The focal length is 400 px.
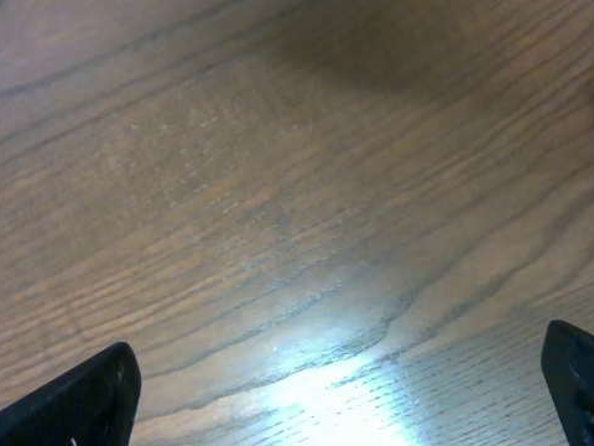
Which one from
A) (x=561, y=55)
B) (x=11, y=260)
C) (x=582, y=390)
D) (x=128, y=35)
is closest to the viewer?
(x=582, y=390)

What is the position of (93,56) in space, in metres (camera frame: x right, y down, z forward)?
(-0.114, -0.094, 0.234)

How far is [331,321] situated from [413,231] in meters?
0.069

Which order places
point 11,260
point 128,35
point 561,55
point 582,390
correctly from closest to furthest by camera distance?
1. point 582,390
2. point 561,55
3. point 128,35
4. point 11,260

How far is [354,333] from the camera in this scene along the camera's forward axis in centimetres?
22.7

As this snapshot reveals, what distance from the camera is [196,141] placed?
0.230 m

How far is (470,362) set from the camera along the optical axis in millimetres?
219

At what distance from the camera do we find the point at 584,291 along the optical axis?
0.207m

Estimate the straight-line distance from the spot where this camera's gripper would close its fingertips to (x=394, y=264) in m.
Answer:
0.135

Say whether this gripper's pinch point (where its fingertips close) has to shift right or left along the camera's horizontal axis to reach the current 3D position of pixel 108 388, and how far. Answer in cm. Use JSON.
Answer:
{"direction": "left", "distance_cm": 4.6}

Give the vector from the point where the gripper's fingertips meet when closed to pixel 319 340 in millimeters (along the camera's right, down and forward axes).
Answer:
(6, 33, 136)

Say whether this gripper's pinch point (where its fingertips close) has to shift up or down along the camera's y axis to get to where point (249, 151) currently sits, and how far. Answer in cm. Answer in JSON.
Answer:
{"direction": "up", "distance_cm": 7.4}

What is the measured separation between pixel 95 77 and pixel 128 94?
0.021 m

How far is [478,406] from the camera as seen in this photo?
0.725 ft

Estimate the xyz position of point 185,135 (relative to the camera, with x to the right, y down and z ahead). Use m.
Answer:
(-0.062, -0.049, 0.231)

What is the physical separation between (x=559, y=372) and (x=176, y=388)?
8.58 inches

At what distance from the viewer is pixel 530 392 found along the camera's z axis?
8.51 inches

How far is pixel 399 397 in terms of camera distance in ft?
0.745

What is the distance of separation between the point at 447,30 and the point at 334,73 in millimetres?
63

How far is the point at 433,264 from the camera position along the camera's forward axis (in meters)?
0.217

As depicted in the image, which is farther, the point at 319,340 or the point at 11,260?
the point at 11,260

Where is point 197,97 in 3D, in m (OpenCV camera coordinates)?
(-0.055, -0.070, 0.228)

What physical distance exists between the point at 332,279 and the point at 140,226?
0.115m

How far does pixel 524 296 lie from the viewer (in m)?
0.212

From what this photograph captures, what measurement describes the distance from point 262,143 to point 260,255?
2.49 inches

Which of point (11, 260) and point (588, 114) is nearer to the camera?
point (588, 114)
